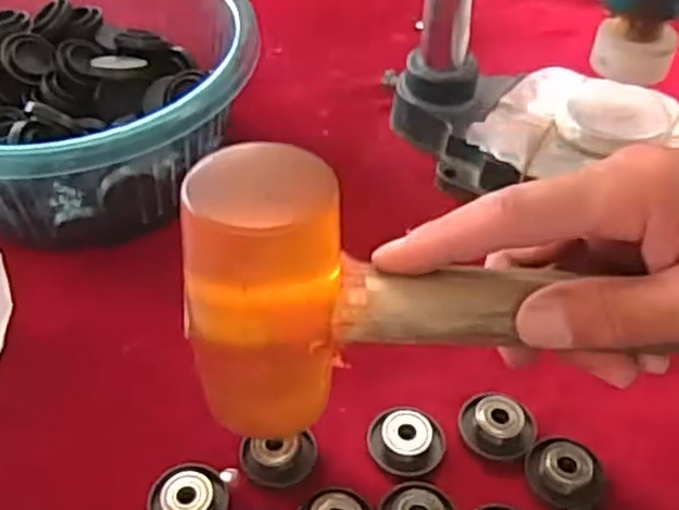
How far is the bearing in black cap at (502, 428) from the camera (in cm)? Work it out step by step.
Opposite edges: (458, 428), (536, 428)
True span ≈ 3.5 cm
Span in pixels = 536 − 458 = 78 px
Focal length ≈ 770 px
Depth = focal length × true span / span in pixels = 770 × 3.5 / 78 = 34.6 cm
